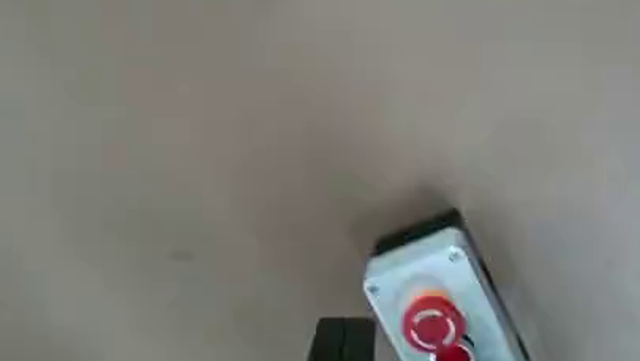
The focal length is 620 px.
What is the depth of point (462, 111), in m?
0.43
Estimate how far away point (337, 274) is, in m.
0.47
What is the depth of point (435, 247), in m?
0.40
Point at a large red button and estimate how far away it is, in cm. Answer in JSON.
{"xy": [433, 325], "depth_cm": 38.5}
